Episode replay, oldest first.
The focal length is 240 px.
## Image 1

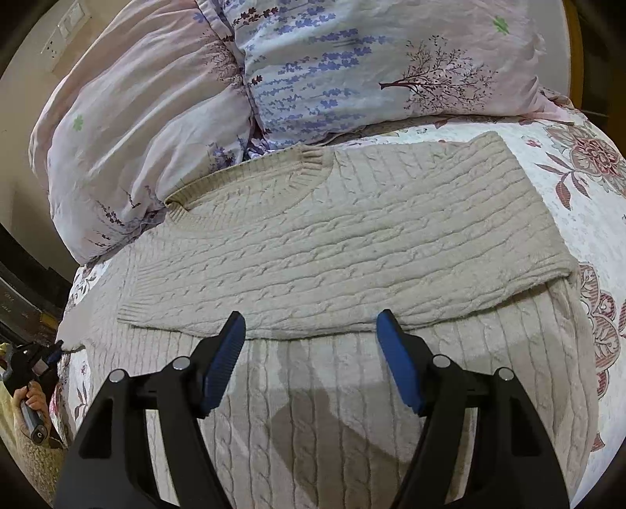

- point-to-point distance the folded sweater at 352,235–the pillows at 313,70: 0.177 meters
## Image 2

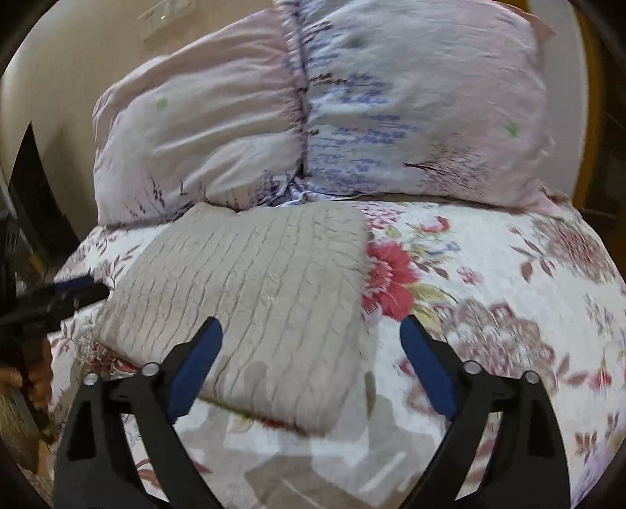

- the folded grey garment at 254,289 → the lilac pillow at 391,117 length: 0.262 meters
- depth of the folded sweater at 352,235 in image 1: 0.166 meters
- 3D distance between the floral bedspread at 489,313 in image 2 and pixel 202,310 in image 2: 0.241 meters
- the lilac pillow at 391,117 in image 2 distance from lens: 0.258 meters
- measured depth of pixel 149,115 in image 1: 0.195 meters
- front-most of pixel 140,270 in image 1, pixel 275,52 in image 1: pixel 275,52 in image 1
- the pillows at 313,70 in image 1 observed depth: 0.191 meters
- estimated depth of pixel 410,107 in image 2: 0.242 meters
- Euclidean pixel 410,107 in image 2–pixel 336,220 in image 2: 0.185 meters
